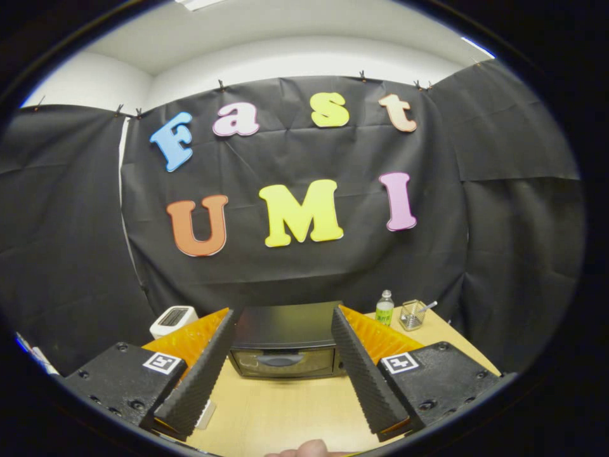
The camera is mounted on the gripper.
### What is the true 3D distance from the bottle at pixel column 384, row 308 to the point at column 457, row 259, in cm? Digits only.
67.6

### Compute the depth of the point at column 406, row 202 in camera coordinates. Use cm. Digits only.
87.9

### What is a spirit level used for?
A spirit level is used to check whether a surface is perfectly horizontal or vertical.

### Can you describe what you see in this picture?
A gripper's two jaws reach over a wooden table with a dark boxy appliance, a white appliance, a bottle and a wire mesh holder, in front of a black curtain with colourful letters spelling 'Fast UMI'.

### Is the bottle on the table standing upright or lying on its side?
The bottle is standing upright.

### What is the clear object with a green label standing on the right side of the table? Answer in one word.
Bottle

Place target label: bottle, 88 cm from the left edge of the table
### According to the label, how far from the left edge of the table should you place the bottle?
The bottle should go 88 cm from the left edge of the table.

